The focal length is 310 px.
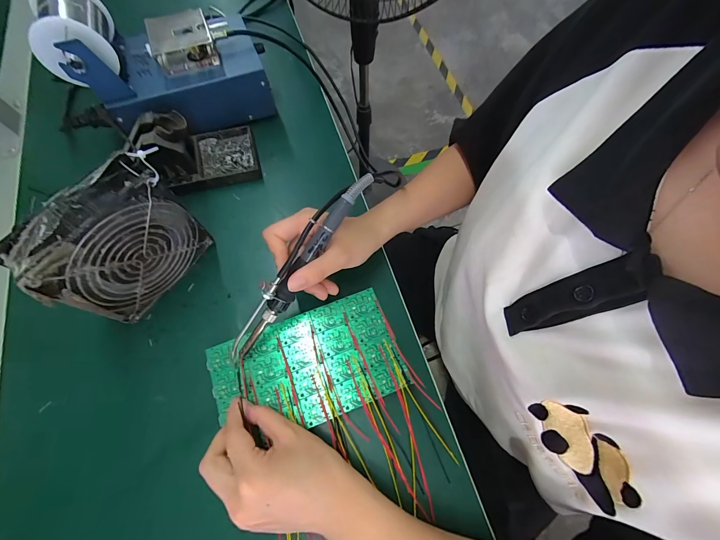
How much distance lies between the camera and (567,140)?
0.647 ft

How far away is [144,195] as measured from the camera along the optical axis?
0.253 m

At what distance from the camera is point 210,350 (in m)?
0.298

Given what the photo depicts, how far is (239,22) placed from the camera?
414mm

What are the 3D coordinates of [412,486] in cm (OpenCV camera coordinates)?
(4.5, 18.5, 26.4)

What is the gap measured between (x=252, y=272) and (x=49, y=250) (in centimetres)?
16.4

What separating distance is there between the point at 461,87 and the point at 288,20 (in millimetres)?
1313

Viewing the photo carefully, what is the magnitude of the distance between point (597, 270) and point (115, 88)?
0.468 meters

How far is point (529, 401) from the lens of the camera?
0.712 feet

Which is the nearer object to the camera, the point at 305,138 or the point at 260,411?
the point at 260,411

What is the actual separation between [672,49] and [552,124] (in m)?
0.065

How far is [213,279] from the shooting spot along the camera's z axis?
338mm

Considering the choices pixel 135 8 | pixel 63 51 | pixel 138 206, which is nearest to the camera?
pixel 138 206

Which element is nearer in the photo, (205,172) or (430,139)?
(205,172)

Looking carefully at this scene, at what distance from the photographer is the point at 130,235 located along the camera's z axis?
258 millimetres

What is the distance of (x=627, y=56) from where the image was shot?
0.171 m

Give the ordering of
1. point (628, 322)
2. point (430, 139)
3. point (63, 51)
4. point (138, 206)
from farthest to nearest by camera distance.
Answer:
point (430, 139) > point (63, 51) > point (138, 206) > point (628, 322)

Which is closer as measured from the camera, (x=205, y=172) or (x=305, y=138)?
(x=205, y=172)

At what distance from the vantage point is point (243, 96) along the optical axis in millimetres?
385

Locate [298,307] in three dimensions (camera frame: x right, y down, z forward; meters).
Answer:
(-0.063, 0.038, 0.313)

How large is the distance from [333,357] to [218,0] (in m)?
0.706

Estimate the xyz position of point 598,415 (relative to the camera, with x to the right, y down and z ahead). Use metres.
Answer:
(0.141, 0.086, 0.183)

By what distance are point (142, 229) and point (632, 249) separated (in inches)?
13.39
